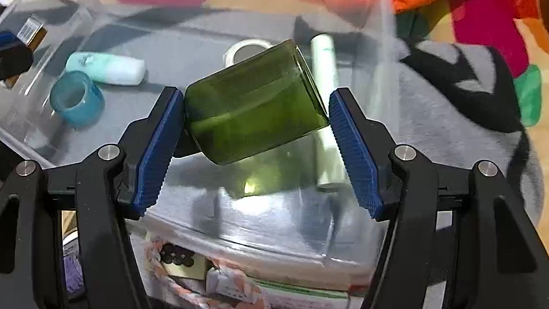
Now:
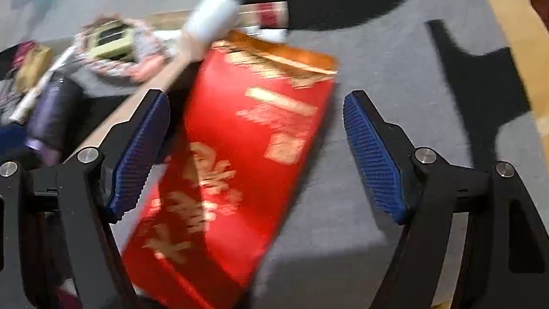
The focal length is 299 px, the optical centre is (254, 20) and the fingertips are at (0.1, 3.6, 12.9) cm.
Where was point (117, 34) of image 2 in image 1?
[186, 260]
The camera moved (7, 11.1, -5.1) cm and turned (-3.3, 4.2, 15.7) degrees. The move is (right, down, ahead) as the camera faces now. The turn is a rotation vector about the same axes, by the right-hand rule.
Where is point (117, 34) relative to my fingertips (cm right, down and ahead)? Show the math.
In image 1: (186, 260)
Lens distortion: too large to triangulate
Depth by eye ≈ 16.8 cm
Right of the camera ≈ -8.3 cm
Down from the camera ≈ 0.8 cm
From the fingertips = (right, down, depth) − fingertips = (-8.3, 0.8, 16.8) − (0.1, 3.6, 12.9) = (-8.4, -2.8, 3.9) cm
Would the fingertips close on that exact spot? no
